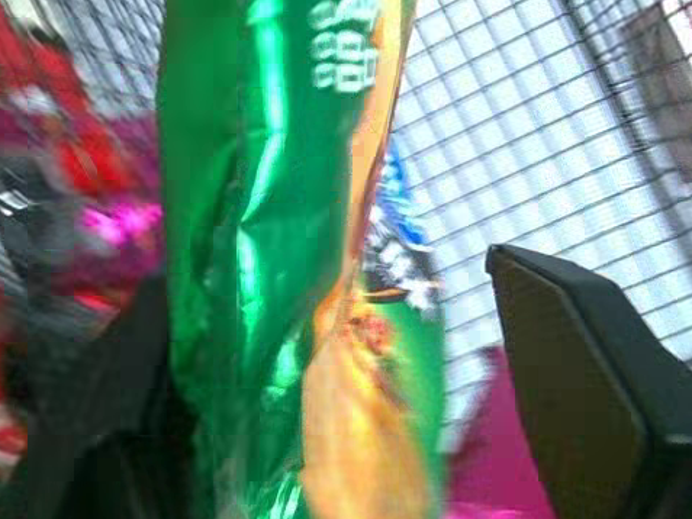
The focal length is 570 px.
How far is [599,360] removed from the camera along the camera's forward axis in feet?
0.233

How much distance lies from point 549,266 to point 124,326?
62mm

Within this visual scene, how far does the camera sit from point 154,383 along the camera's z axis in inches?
2.49

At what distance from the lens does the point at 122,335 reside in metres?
0.070

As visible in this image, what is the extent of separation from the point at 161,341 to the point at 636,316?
2.38 inches

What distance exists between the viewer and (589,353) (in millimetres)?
73

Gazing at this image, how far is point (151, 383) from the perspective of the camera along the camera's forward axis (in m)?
0.063

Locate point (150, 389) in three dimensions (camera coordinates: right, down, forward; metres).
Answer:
(-0.021, 0.014, 0.062)

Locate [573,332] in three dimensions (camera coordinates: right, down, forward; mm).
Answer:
(29, 9, 77)

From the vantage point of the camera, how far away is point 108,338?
0.230 ft

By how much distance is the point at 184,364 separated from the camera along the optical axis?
2.51 inches

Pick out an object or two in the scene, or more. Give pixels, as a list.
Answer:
- green bag [263,210]

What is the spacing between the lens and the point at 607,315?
0.077 meters
